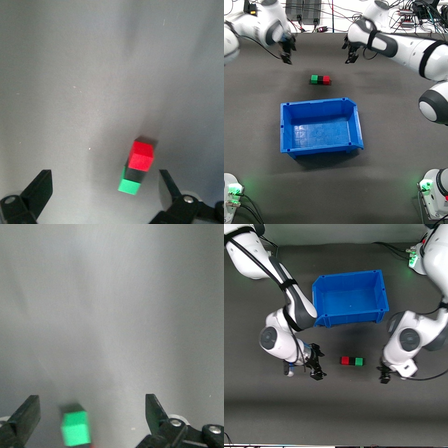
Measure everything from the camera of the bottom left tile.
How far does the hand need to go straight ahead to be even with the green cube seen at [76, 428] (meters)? 0.116 m from the fingertips.
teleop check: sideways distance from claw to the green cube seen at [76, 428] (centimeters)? Around 3.5 cm to the left.
